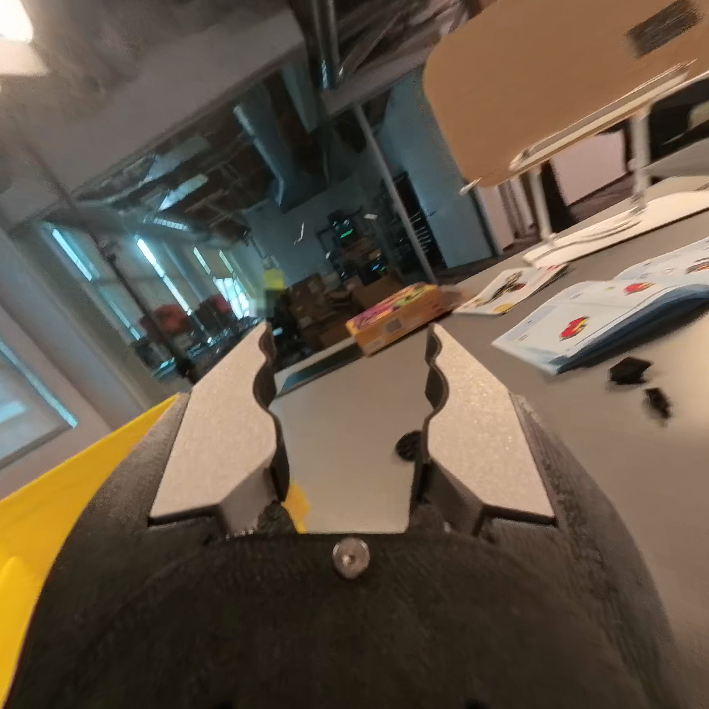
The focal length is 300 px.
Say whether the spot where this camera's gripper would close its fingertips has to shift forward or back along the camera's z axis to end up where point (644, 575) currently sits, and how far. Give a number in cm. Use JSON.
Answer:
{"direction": "back", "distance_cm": 10.0}

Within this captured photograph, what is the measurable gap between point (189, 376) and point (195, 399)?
0.730m

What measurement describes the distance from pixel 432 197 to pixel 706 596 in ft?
16.436

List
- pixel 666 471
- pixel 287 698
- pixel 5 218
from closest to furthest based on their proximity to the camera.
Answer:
pixel 287 698 < pixel 666 471 < pixel 5 218

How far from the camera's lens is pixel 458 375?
9.9 centimetres

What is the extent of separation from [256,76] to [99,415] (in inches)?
129.01

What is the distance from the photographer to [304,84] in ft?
8.834

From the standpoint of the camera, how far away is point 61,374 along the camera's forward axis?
2716 millimetres

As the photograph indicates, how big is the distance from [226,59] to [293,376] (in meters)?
2.927

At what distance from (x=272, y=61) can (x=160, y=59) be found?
824 millimetres

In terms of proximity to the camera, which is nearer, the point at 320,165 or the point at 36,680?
the point at 36,680

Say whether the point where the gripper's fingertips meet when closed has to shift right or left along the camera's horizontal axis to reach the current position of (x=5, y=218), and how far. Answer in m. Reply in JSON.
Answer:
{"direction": "left", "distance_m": 2.894}

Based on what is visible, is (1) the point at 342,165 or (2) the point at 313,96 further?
(1) the point at 342,165

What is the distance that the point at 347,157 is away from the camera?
4.340 m

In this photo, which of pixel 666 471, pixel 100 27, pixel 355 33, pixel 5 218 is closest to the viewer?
pixel 666 471

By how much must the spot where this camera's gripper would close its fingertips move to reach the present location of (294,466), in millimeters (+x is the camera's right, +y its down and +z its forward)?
(-61, 128, 149)

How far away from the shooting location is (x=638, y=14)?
0.395 meters

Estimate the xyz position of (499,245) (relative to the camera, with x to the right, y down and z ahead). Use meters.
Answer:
(1.947, -1.467, 3.986)

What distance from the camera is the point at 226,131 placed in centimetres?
358.9

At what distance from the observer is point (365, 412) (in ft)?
1.091

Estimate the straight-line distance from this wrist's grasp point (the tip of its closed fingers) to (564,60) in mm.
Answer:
565

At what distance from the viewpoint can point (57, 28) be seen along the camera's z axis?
1.701 meters

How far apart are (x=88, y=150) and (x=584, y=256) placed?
136.40 inches

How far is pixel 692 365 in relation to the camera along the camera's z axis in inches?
7.32

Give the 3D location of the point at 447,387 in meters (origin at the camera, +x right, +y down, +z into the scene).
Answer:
(0.029, 0.011, 0.094)

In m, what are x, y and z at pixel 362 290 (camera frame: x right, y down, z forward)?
(0.083, -0.641, 2.960)

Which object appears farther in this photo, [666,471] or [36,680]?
[666,471]
